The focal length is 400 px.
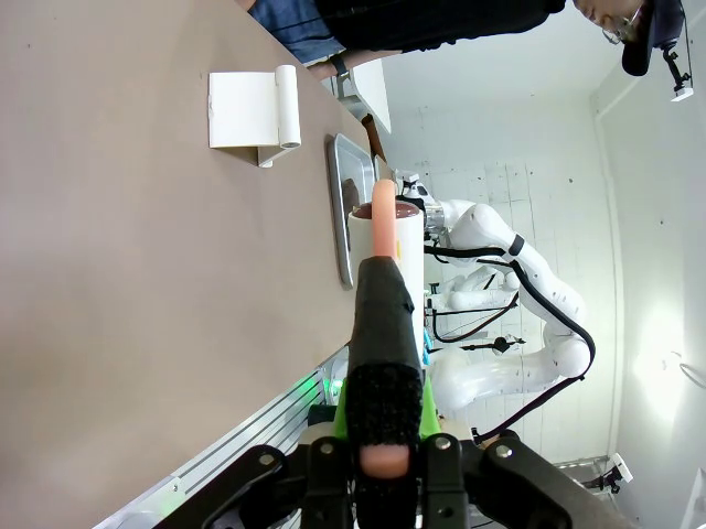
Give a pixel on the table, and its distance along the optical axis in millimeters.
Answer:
(132, 287), 318 millimeters

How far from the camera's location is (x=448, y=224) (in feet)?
3.029

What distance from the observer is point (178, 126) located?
0.390m

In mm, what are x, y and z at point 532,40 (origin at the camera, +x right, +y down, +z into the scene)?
(1381, -1776, 2519)

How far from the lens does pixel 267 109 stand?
0.466 meters

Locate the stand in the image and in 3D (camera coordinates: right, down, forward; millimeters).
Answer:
[248, 109], at (-129, -199, 459)

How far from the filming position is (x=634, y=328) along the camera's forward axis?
283.7 centimetres

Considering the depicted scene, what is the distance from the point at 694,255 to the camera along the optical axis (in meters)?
1.875

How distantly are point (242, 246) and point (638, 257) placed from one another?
3351 millimetres

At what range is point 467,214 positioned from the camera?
2.939 ft

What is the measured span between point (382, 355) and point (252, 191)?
478 millimetres

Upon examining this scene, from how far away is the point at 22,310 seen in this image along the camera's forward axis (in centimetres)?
20.7

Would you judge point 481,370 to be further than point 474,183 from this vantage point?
No

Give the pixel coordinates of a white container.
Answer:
(406, 247)

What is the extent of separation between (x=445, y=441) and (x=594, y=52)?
11.563 feet

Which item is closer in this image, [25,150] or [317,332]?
[25,150]

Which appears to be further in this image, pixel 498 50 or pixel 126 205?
pixel 498 50

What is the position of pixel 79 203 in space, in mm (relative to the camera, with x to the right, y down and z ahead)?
(-217, -54, 265)

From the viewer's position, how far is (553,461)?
349.0cm

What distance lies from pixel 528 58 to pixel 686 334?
7.955 feet
